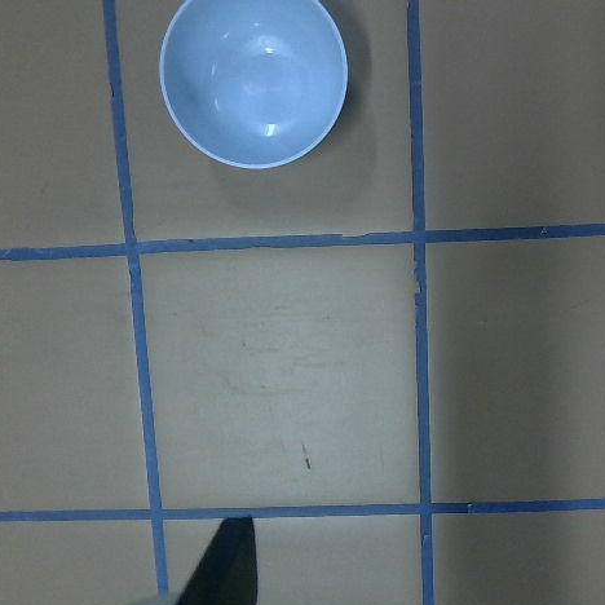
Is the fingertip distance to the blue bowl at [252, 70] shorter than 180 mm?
No
